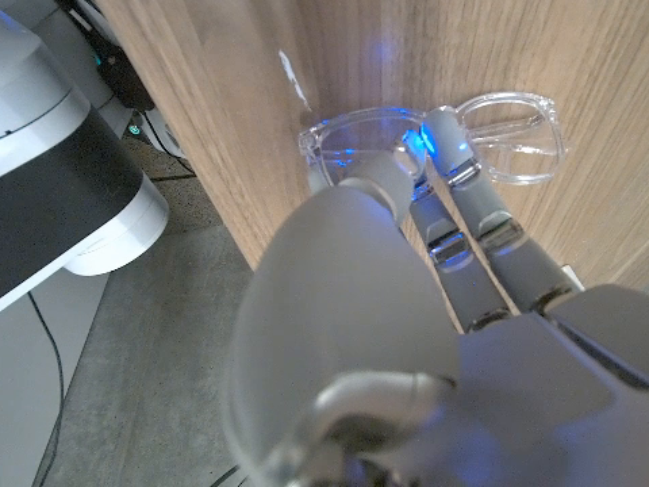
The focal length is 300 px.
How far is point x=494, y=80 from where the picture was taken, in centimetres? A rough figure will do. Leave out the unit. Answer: 15
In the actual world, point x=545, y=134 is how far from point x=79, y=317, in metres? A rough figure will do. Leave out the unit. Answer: 1.43
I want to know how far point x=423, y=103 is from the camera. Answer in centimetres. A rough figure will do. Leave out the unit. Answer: 16
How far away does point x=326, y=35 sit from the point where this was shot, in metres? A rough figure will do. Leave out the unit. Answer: 0.14
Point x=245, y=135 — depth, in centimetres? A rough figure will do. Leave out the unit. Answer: 17
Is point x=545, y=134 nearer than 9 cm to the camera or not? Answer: Nope.
